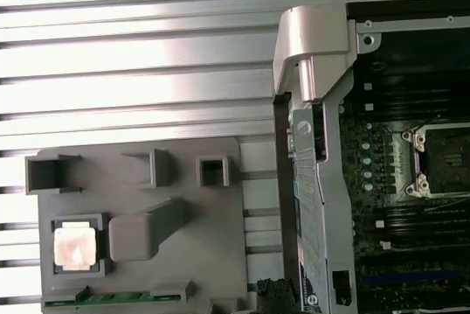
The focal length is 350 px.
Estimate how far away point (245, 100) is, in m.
0.377
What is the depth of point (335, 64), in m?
0.207
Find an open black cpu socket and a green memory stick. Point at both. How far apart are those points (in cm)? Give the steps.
Open black cpu socket: pixel (455, 162), depth: about 35.1 cm
Green memory stick: pixel (120, 297), depth: about 35.2 cm
Gap across the image: about 36.9 cm
Depth gap = 35.2 - 35.1 = 0.1 cm
Straight-line distance = sqrt(gap across the image^2 + depth gap^2) = sqrt(36.9^2 + 0.1^2) = 36.9 cm
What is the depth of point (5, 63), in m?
0.380
